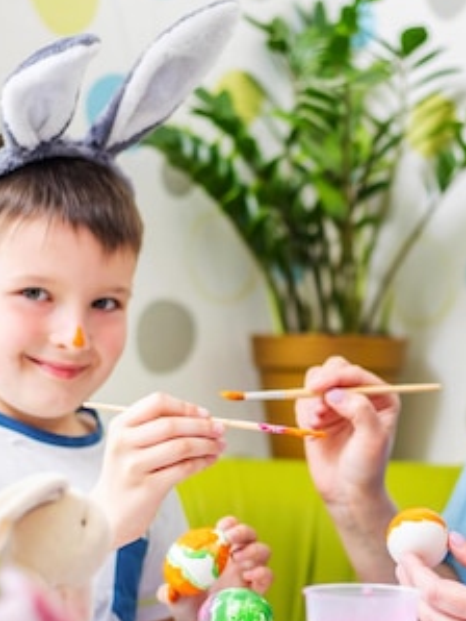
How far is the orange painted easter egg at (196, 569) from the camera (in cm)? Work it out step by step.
Edge pixels: (196, 528), (196, 594)
True span ≈ 8.3 cm
Span in the image = 594 − 528 = 66 px
Focal length ≈ 1330 px
Distance from the camera = focal length × true span / span in the image = 1330 × 8.3 / 66 = 167.3 cm
